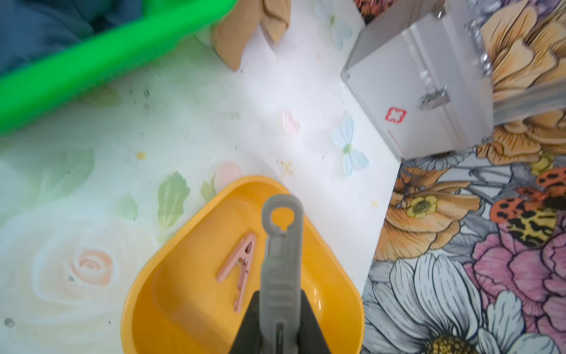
the yellow tub at [171, 294] distance from lens = 7.4 inches.
the spot at pixel [249, 78] observed depth = 10.4 inches.
the spot at pixel [391, 292] z distance from camera = 14.9 inches.
the spot at pixel [202, 25] or the spot at pixel [437, 239] nearer camera = The spot at pixel [202, 25].
